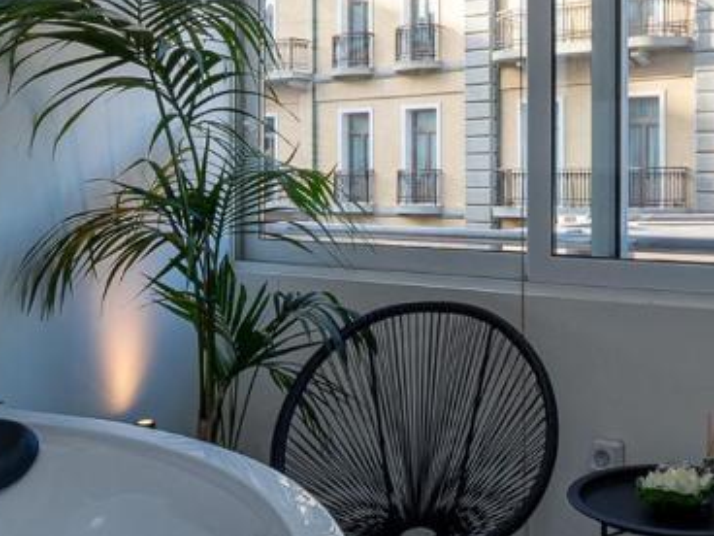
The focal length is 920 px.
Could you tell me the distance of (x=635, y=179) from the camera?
101 inches

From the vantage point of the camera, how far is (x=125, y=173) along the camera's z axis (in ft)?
10.0

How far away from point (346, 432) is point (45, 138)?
1.22m

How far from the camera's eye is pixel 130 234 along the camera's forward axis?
9.12 feet

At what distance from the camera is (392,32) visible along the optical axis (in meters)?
3.05

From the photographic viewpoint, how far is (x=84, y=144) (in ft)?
9.57

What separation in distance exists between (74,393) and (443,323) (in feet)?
3.72

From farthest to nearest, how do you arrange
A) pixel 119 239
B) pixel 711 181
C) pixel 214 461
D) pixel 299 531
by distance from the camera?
pixel 119 239 > pixel 711 181 > pixel 214 461 > pixel 299 531

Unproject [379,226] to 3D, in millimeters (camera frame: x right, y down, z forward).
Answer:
(89, -151, 3155)

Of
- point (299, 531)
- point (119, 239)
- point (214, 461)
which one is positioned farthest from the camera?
point (119, 239)

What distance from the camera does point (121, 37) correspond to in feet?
8.38

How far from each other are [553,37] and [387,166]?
749 mm

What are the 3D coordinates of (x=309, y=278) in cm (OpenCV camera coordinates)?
(-15, 3, 322)

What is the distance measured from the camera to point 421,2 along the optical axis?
2.97 meters

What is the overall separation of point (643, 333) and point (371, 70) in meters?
1.30

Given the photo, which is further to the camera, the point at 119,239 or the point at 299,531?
the point at 119,239

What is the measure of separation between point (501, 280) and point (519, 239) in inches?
5.4

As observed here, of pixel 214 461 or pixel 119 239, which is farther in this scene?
pixel 119 239

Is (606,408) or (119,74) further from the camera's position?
(119,74)

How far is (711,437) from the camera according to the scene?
6.86 feet

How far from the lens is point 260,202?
2.86 m

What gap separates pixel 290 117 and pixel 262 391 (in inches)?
37.9

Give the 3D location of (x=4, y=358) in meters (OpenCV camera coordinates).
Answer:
(-0.96, 0.24, 2.73)
